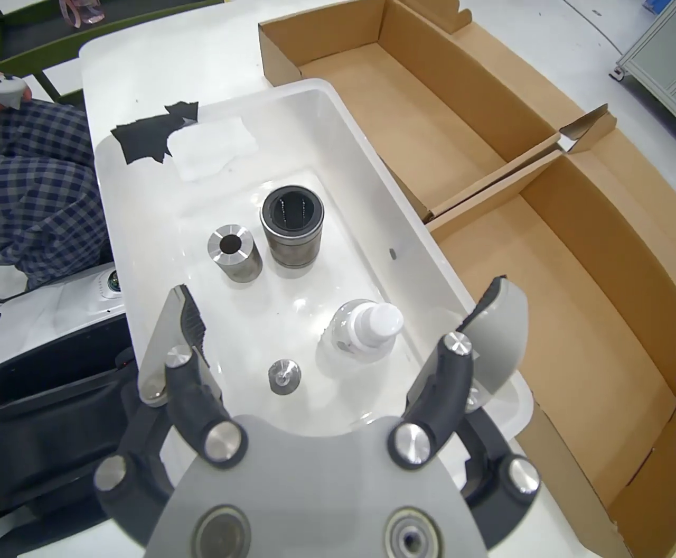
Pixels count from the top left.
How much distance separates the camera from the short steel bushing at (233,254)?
0.209 meters
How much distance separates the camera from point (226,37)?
0.389 meters
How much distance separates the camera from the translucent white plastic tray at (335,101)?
0.214 meters
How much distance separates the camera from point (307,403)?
0.221 meters
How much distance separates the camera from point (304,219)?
0.233 meters
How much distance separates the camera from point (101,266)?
0.489 meters
